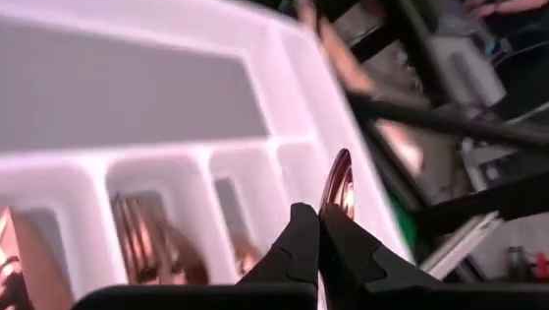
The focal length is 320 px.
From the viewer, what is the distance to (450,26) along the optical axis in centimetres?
68.1

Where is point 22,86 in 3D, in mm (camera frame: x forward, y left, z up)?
(185, 144, 39)

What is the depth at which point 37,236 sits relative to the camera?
0.491 ft

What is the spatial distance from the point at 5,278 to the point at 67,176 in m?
0.048

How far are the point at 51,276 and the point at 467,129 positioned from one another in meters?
0.389

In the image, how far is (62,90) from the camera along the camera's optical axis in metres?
0.199

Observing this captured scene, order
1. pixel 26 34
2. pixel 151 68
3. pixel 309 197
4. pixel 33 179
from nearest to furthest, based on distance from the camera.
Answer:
pixel 33 179
pixel 26 34
pixel 151 68
pixel 309 197

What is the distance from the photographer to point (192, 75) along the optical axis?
0.271 m

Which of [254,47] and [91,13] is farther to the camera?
[254,47]

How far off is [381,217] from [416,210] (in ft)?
0.579

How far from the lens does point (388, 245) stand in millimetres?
300

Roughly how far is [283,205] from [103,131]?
0.131 m

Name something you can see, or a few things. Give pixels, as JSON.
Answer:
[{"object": "copper spoon", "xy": [340, 183]}]

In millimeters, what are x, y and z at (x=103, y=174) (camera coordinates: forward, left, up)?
(164, 87, -10)

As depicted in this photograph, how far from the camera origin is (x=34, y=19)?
19.8cm

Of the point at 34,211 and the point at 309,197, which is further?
the point at 309,197

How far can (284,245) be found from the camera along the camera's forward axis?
7.2 centimetres

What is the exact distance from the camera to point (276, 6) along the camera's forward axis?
1.226ft
